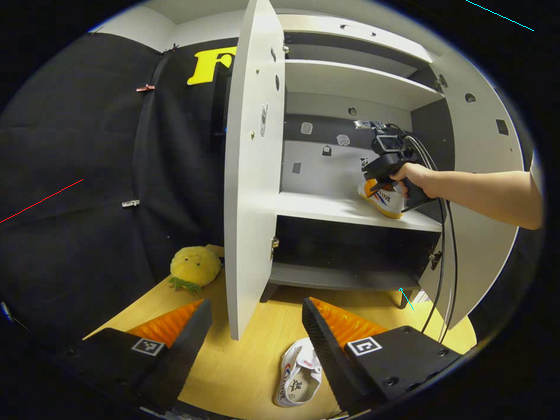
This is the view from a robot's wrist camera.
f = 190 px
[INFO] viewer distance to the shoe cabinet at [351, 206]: 52.3 centimeters
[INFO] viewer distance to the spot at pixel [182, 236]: 87.6 centimeters
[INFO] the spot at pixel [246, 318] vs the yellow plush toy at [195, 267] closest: The spot at pixel [246, 318]
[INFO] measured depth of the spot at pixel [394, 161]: 32.5 centimeters
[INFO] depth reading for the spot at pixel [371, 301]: 51.2 centimeters
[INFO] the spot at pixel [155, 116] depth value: 69.7 centimeters
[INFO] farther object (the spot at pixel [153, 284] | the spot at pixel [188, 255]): The spot at pixel [153, 284]
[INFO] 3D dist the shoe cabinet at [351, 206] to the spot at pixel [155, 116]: 99.2 centimeters
